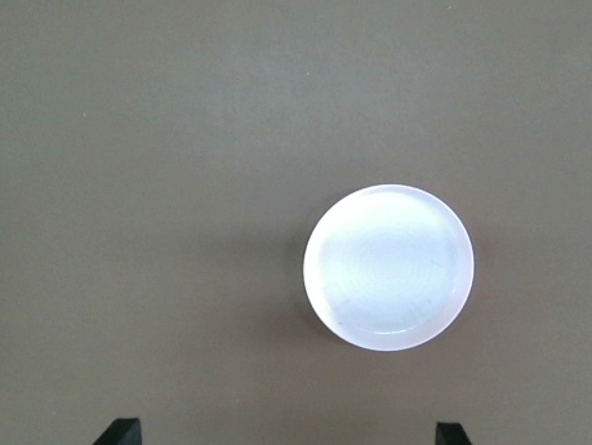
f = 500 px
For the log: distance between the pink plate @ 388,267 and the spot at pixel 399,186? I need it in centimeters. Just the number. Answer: 9.2
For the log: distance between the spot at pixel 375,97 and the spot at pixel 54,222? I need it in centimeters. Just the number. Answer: 37.9
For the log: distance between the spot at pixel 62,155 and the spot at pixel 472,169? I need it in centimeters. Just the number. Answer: 44.7
